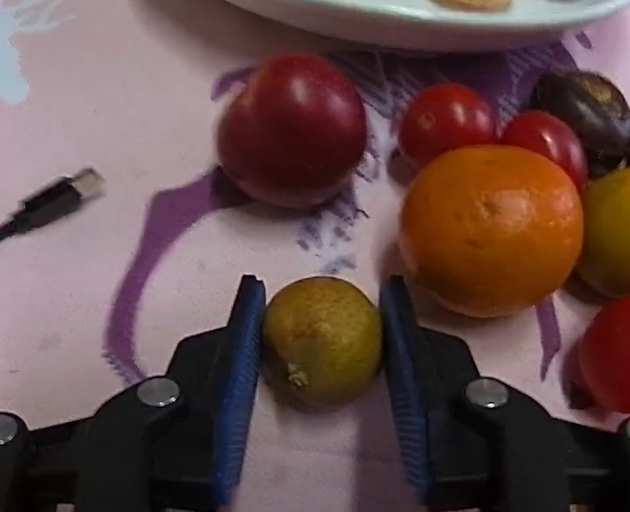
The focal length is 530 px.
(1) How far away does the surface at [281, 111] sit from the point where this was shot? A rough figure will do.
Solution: Close to 0.12 m.
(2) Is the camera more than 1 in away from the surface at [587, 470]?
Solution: Yep
